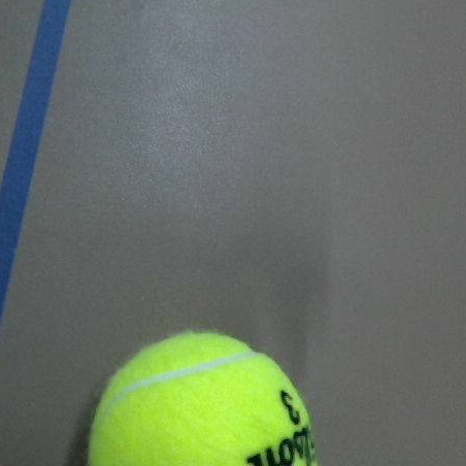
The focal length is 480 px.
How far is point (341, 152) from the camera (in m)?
0.220
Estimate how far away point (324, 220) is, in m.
0.212
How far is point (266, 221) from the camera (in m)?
0.206
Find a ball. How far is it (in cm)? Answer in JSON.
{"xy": [207, 405], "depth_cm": 12.9}
